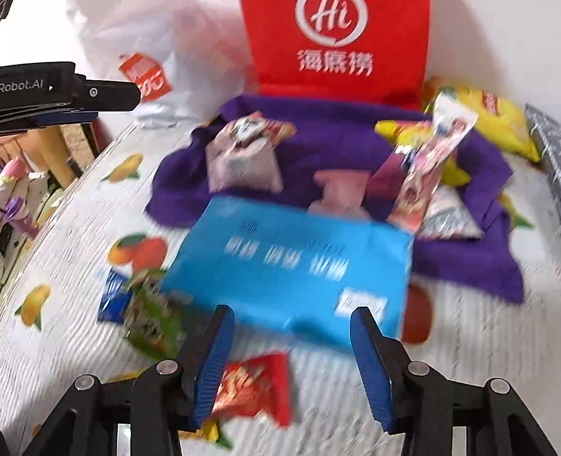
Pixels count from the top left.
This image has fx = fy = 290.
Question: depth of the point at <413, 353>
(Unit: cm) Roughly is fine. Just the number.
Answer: 18

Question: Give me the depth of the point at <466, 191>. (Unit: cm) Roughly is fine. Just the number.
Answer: 24

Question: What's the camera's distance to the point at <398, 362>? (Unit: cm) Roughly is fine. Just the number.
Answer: 7

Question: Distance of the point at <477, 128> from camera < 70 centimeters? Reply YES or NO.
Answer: YES

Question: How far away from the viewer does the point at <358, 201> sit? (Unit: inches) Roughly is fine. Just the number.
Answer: 10

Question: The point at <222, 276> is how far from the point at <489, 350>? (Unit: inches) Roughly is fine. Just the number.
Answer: 8

